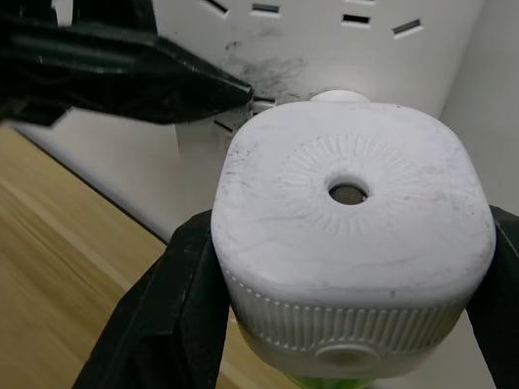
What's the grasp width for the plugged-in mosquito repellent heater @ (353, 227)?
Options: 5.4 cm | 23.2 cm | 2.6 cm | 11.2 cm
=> 5.4 cm
